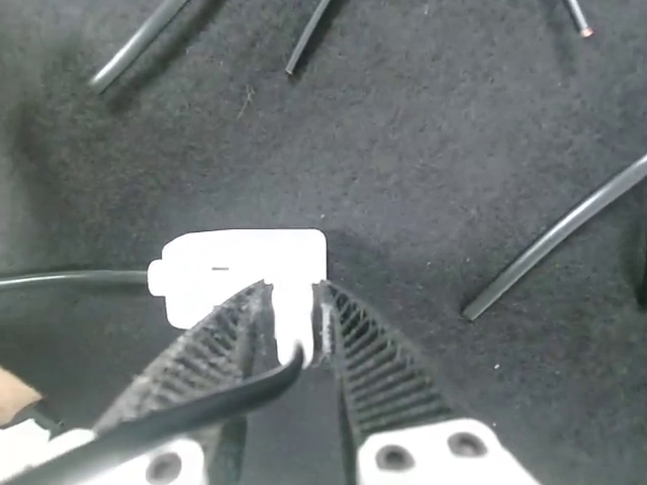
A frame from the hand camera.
Relative to the camera, the surface at [435, 156] sits at a depth of 0.137m.
The surface at [282, 402] is farther from the camera than the surface at [621, 163] by 0.025m.
Taking depth into account, the surface at [263, 154] and the surface at [621, 163] are 0.104m apart.
The range from the camera to the surface at [601, 450] is 0.149m.
In this image, the depth of the surface at [263, 154] is roughly 0.142m.
The distance between the lens and the surface at [498, 187] is 0.137m.
